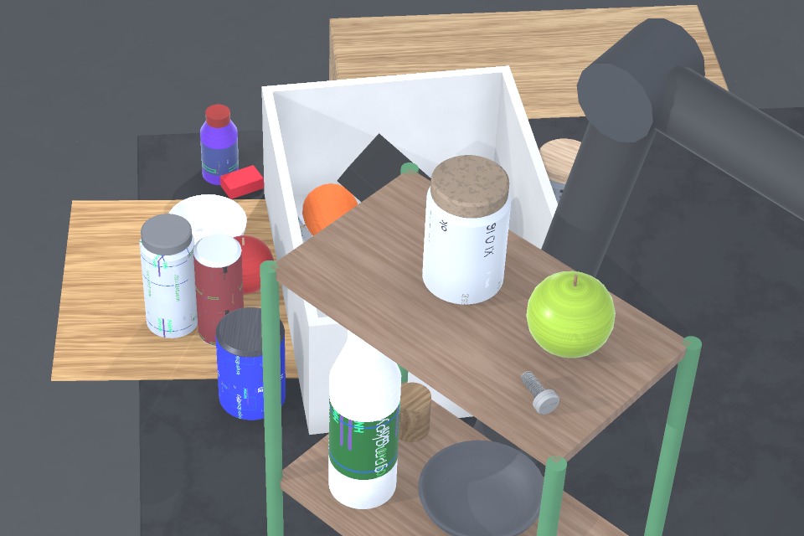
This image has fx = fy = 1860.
Q: Work out how far the bowl at pixel (481, 490) is from the camera's viewpoint. [centimeters] Format: JSON
A: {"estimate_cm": 164}
Q: Less than 70 cm from the camera: is that where the cylinder at pixel (414, 412) is? Format: JSON
A: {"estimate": false}
Q: What depth would a depth sensor at the camera report for the point at (346, 131)? [centimeters] Format: JSON
A: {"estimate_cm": 226}
Q: the point at (525, 184) further than 340 cm from cam
Format: JSON
A: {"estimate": false}
Q: For this image, determine the depth of the block at pixel (242, 182). [centimeters] Format: JSON
A: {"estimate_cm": 231}
